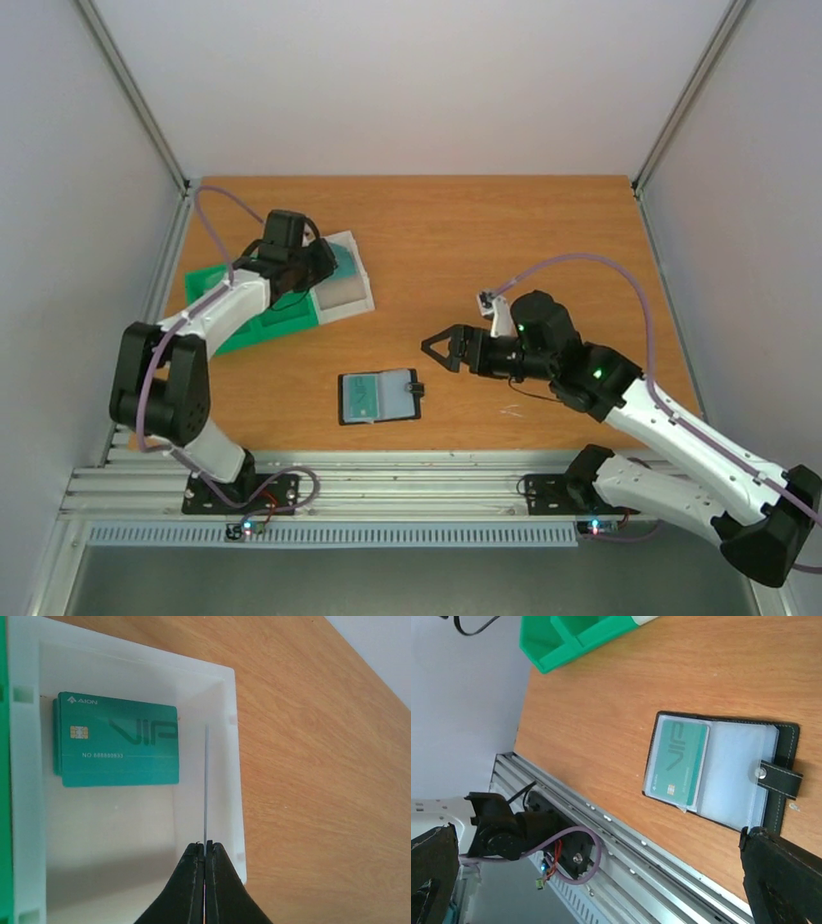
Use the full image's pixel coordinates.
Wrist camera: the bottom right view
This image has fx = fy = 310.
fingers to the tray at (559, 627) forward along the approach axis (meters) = 0.41
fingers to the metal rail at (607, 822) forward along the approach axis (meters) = 0.26
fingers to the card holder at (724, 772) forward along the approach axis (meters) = 0.17
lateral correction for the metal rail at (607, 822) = right
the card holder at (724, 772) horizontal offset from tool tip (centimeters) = right 12
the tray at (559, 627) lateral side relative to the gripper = left
